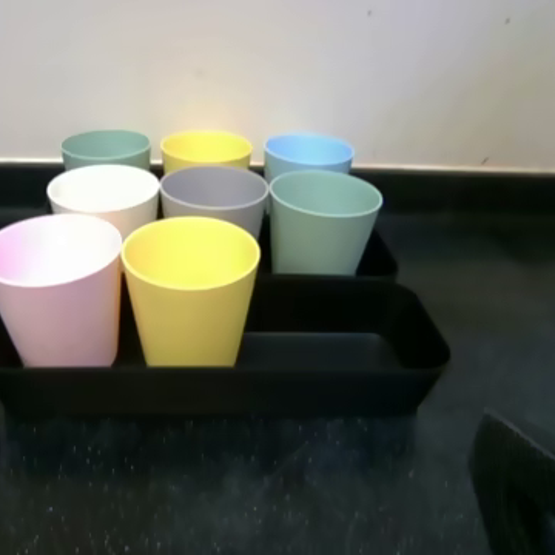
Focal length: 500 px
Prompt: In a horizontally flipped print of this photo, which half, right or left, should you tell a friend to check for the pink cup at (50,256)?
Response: Right.

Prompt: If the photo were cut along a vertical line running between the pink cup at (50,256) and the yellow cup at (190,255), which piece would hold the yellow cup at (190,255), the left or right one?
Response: Right.

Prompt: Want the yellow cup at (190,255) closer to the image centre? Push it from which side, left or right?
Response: Left.

